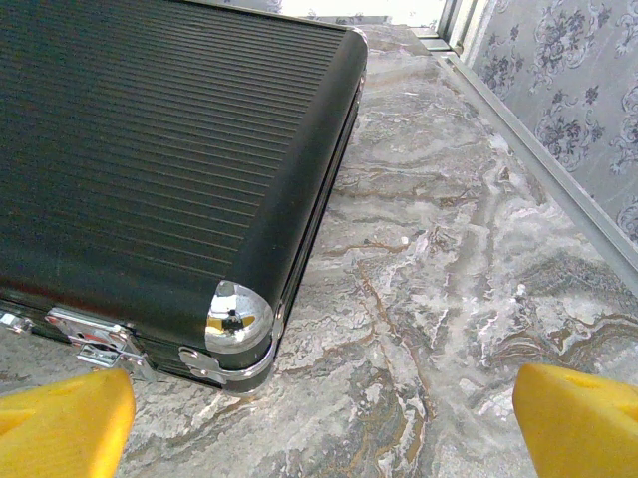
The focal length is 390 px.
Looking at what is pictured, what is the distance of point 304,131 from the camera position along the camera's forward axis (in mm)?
161

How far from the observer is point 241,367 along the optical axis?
0.399ft

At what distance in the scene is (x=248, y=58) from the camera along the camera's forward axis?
19.3 centimetres

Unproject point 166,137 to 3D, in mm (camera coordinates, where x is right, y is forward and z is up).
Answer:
(-59, 150, 39)

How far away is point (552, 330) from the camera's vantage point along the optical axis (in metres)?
0.18

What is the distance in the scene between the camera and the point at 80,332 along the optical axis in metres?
0.12

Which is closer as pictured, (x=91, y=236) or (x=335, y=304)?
(x=91, y=236)

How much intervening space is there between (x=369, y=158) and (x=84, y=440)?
0.705 ft

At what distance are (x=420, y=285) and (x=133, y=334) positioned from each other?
13.2 cm

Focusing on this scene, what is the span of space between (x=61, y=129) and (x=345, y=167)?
152 millimetres

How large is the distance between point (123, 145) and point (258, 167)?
2.06 inches

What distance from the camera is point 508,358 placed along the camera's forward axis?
17.3 cm

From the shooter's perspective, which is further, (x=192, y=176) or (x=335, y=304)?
(x=335, y=304)

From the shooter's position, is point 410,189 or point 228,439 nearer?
point 228,439

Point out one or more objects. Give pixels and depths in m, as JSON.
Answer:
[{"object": "case", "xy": [151, 149], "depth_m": 0.145}]

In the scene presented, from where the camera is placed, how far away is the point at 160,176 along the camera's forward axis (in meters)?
0.14

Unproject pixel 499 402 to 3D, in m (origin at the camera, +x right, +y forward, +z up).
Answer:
(0.074, 0.160, -0.068)

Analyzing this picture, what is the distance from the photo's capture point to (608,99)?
0.963 feet
